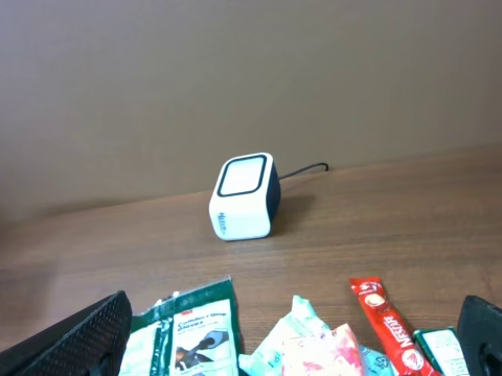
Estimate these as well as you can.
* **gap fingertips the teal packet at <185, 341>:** 27.7 cm
